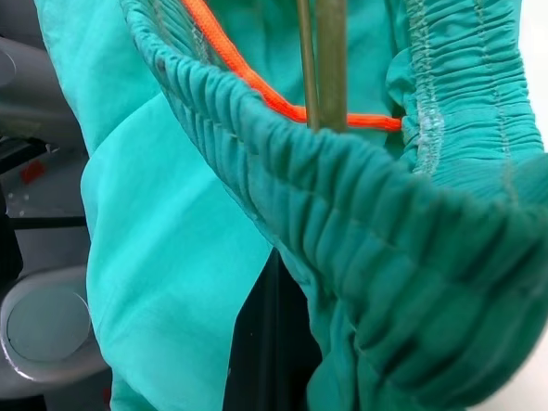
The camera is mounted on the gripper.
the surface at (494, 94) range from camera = 109 millimetres
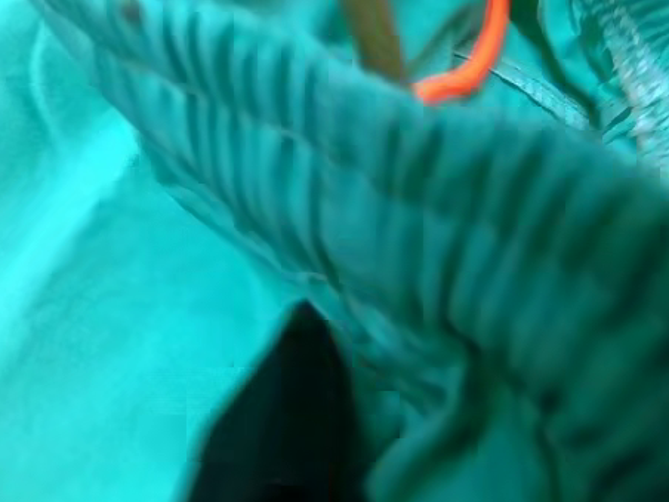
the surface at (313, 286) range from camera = 83 millimetres
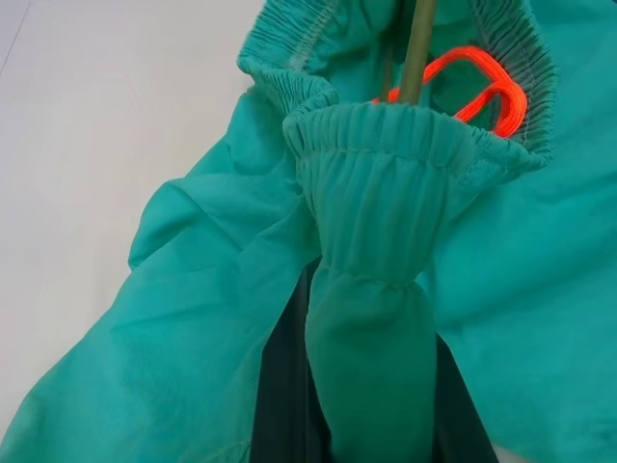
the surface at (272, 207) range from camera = 124 millimetres
